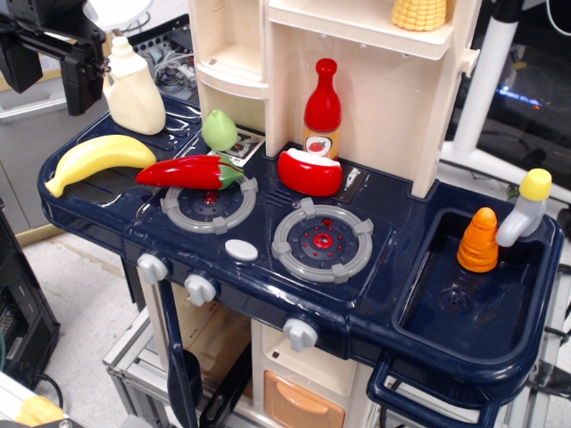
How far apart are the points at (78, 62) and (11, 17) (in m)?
0.052
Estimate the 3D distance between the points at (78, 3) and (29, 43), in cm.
4.4
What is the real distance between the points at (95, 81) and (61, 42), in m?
0.035
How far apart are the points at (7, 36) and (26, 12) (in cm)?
4.0
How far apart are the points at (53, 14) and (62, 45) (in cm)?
2.3
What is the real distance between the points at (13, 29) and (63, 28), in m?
0.051
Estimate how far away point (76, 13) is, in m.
0.367
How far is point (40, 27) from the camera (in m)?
0.352
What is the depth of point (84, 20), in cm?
36.3
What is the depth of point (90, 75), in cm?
37.7
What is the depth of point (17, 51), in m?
0.396
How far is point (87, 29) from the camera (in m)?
0.357
